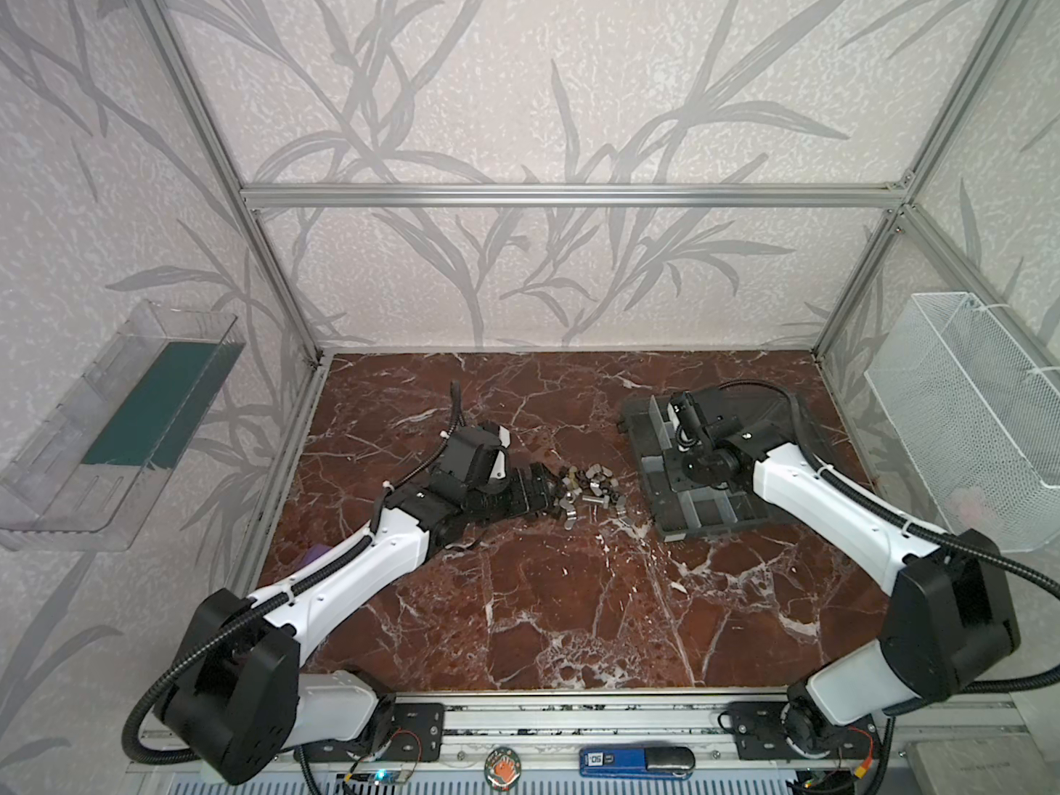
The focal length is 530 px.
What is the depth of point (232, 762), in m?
0.405
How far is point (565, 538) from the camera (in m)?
0.949
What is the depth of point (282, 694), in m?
0.422
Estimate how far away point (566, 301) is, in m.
1.187
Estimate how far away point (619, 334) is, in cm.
125.4
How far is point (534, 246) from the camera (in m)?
1.076
